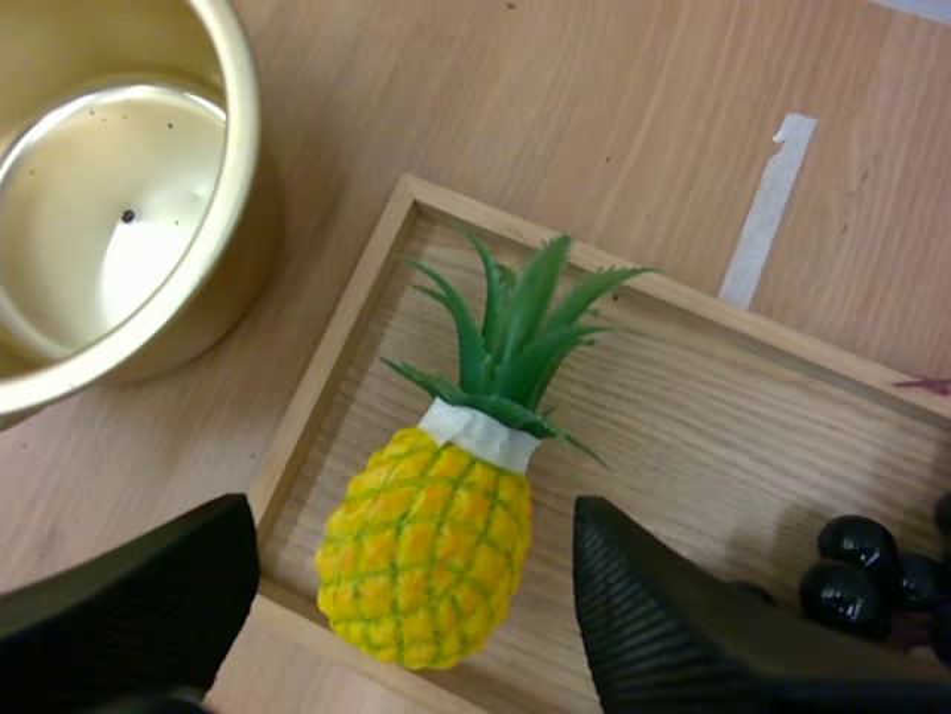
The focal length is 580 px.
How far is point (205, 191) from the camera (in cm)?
23.9
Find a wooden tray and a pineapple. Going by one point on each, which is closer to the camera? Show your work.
Wooden tray: at (740, 432), depth ≈ 20.4 cm
Pineapple: at (421, 557), depth ≈ 14.9 cm
Depths: 14.9 < 20.4
Closer: pineapple
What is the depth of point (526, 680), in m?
0.197
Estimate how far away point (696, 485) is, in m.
0.202
